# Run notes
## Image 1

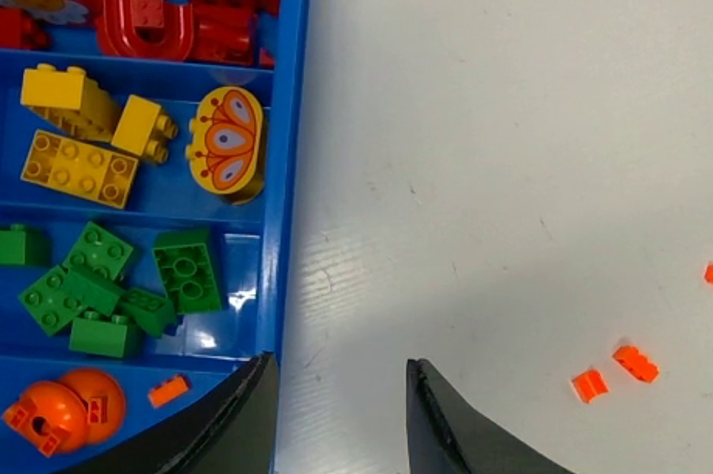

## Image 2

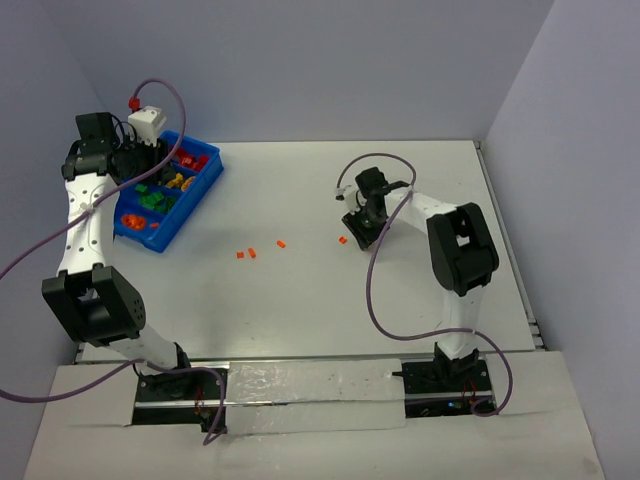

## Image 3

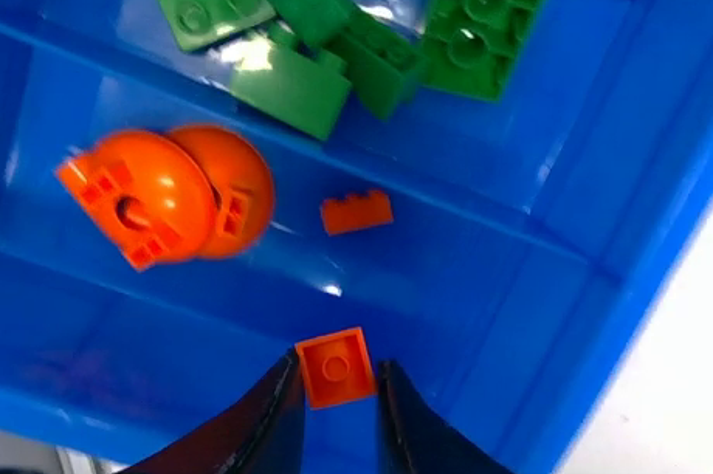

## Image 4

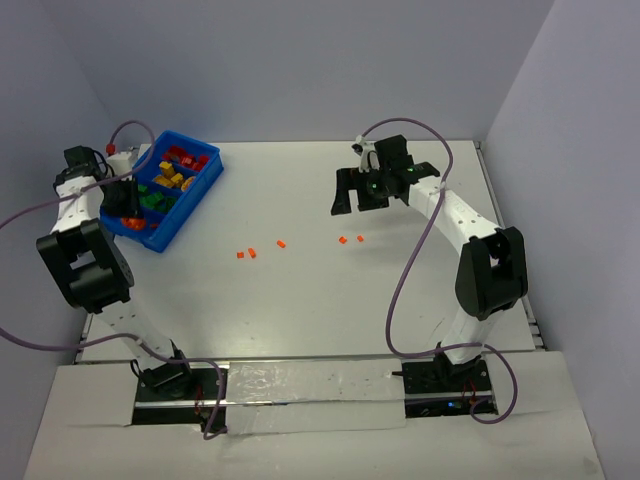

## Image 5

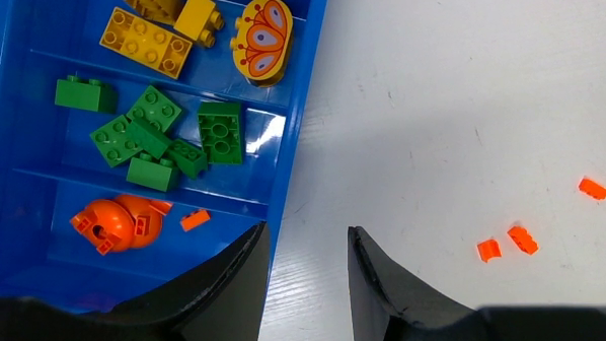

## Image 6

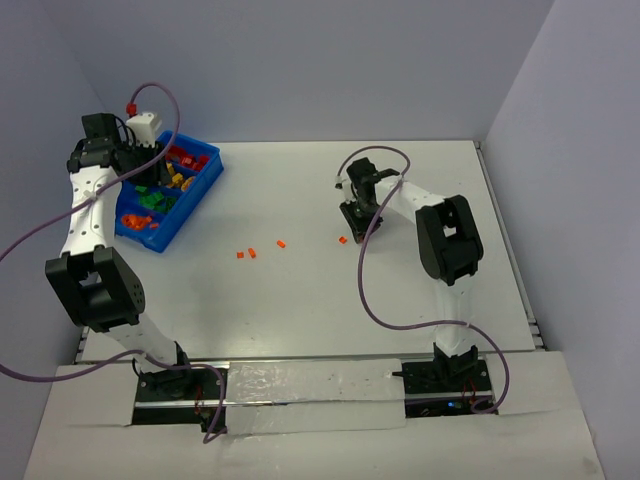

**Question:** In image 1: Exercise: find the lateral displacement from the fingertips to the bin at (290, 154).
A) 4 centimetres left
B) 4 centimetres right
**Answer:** A

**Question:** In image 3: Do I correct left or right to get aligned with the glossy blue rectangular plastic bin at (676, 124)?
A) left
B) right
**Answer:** B

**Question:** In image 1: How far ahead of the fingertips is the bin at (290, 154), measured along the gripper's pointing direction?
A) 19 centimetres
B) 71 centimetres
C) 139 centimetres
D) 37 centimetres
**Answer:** A

